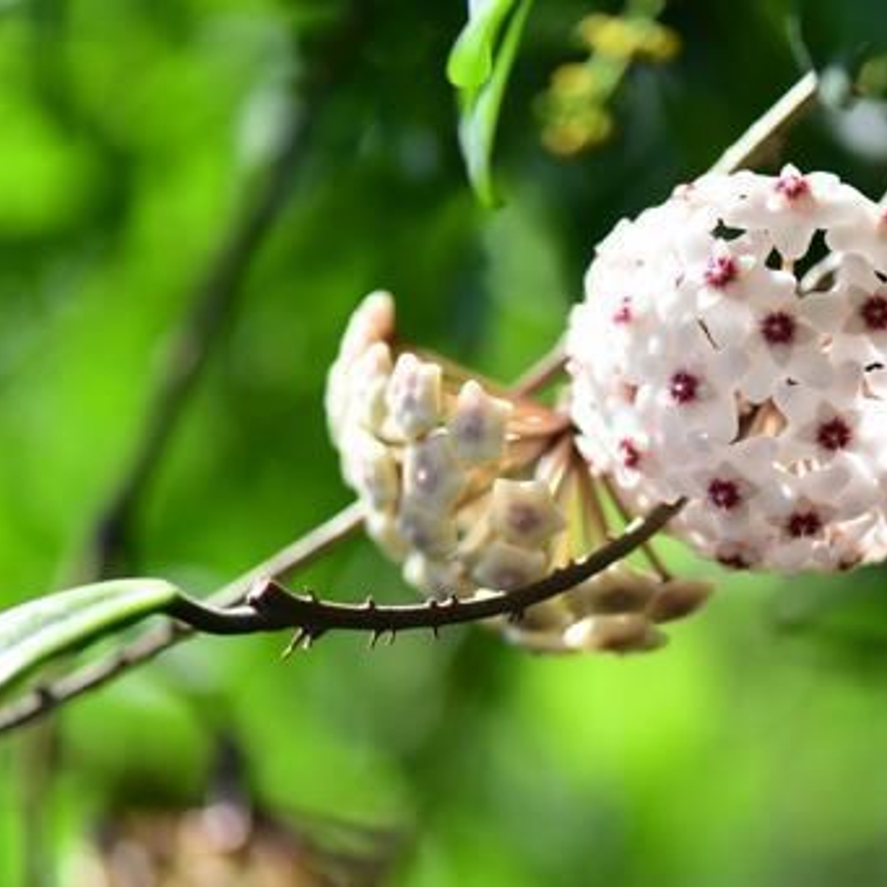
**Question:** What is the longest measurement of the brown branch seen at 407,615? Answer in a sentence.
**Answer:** It's 8.3 centimeters long.

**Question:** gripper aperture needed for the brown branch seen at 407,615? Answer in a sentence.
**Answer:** That'd be about 0.4 centimeters.

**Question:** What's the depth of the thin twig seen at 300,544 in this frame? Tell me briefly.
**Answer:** Around 77.1 centimeters.

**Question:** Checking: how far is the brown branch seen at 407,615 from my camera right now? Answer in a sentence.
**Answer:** The brown branch seen at 407,615 sits about 65.1 centimeters away.

